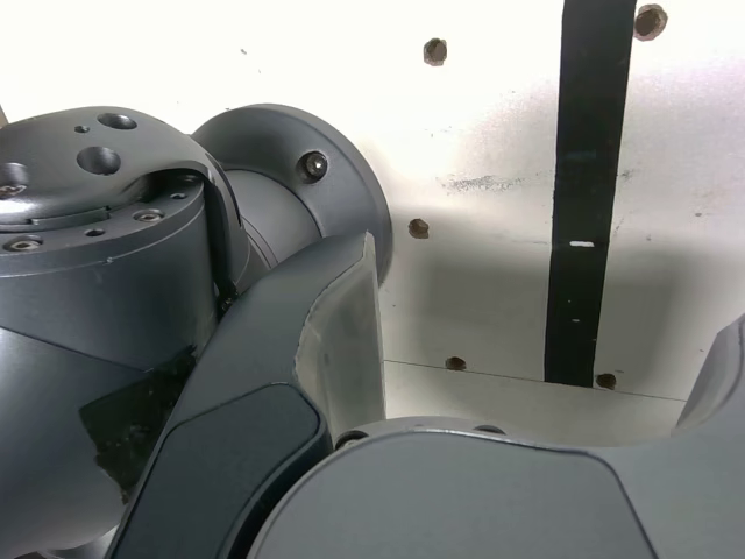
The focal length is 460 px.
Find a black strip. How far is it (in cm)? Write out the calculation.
Position in the image: (596, 28)
Edge pixels: (555, 188), (613, 193)
Size in pixels = sqrt((613 - 555)^2 + (193 - 188)^2) = 58 px
Physical size ≈ 1.9 cm
Distance = focal length * physical size / size in pixels = 460 * 1.9 / 58 = 15.1 cm
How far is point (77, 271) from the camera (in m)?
0.083
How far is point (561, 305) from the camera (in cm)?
18.4
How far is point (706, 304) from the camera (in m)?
0.165
